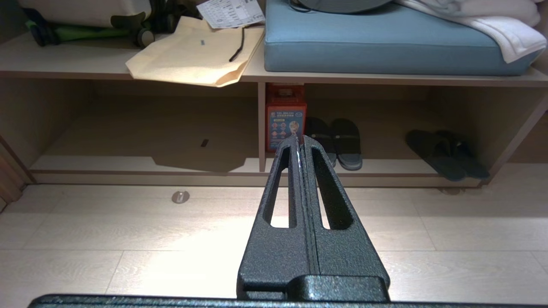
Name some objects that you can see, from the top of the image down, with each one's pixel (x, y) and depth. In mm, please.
1. blue cushion: [390, 38]; 706 mm
2. white towel: [516, 39]; 694 mm
3. beige paper envelope: [197, 53]; 806 mm
4. red box: [286, 106]; 916 mm
5. dark slipper: [316, 128]; 1080 mm
6. dark slipper: [346, 138]; 1045 mm
7. dark slipper: [434, 149]; 1002 mm
8. dark slipper: [460, 150]; 1013 mm

